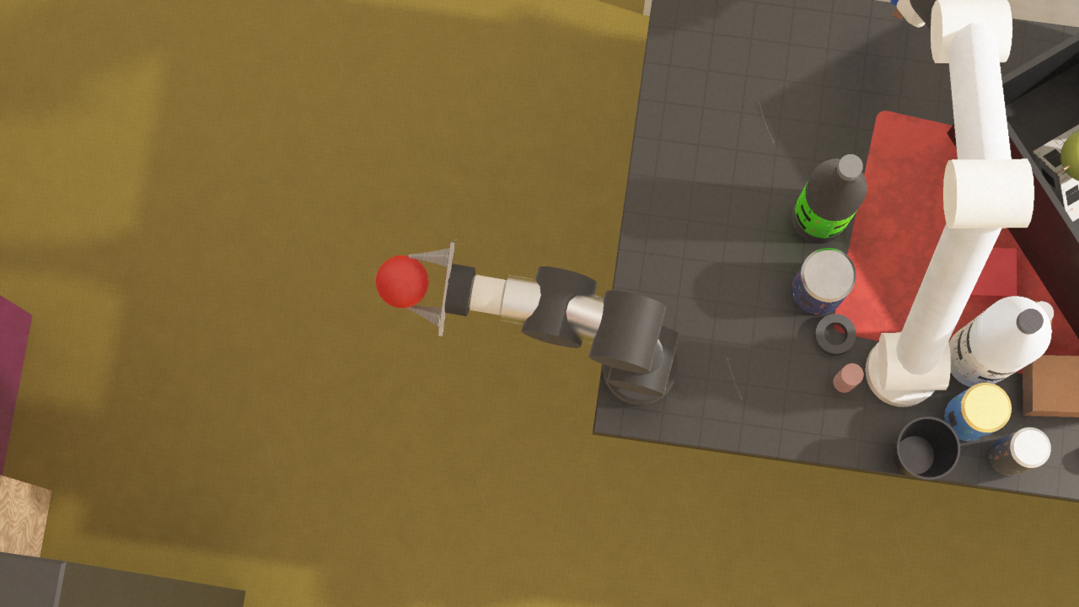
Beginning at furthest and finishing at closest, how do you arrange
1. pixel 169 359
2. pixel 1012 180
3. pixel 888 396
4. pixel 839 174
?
pixel 169 359 → pixel 888 396 → pixel 839 174 → pixel 1012 180

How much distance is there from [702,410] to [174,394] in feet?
3.444

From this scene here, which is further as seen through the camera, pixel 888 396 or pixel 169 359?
pixel 169 359

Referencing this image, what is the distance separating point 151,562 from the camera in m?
3.283

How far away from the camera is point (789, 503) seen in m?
3.291

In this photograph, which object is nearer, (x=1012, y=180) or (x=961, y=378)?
(x=1012, y=180)

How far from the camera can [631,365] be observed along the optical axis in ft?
7.913

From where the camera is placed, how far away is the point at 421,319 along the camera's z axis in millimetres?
3349

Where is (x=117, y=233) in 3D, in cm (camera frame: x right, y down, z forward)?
(-72.6, -12.0, 337.9)

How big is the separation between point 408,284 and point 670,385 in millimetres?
429

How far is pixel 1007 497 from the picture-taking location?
328.9cm

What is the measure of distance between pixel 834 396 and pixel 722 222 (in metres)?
0.288

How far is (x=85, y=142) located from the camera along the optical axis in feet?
11.179

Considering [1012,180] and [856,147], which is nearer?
[1012,180]

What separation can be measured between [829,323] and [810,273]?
0.111 m

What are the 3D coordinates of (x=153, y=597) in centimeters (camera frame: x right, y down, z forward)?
(-49.9, 38.0, 254.3)

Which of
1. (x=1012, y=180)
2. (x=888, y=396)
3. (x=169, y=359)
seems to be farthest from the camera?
(x=169, y=359)

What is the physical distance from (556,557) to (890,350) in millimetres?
896

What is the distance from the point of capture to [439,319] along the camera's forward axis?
2498 mm

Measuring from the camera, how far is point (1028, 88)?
272.7cm

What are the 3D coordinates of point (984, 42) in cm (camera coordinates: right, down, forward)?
(52.5, -30.8, 231.9)

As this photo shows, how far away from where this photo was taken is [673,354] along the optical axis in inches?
102.49

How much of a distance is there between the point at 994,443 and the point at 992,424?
114mm
